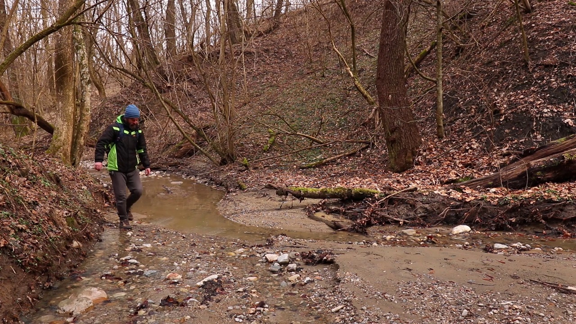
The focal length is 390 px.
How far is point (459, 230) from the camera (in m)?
6.102
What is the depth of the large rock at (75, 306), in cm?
377.5
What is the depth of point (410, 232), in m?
6.211
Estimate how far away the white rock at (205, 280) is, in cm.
444.9
